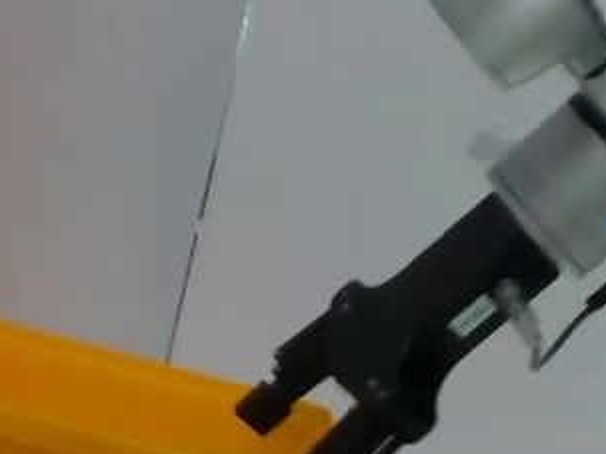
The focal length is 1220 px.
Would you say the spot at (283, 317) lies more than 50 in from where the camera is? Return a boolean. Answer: False
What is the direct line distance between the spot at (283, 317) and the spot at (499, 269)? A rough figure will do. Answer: 37 cm
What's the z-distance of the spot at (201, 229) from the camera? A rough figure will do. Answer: 88 cm
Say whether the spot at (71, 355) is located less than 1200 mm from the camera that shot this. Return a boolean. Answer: True
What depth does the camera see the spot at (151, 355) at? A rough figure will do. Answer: 87 cm
